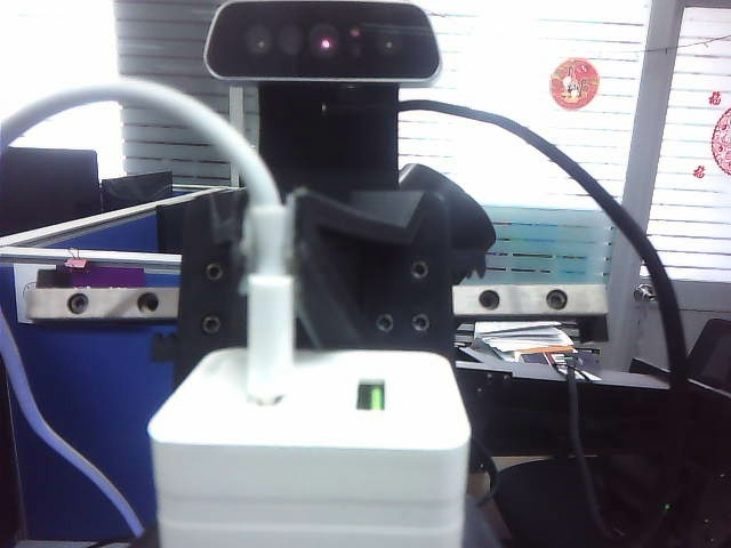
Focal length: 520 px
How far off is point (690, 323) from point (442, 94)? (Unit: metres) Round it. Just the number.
1.3
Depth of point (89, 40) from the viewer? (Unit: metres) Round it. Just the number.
1.7
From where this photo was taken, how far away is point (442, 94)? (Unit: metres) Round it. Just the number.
1.8
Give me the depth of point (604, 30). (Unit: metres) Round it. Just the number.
1.7
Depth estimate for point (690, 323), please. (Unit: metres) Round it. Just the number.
2.0
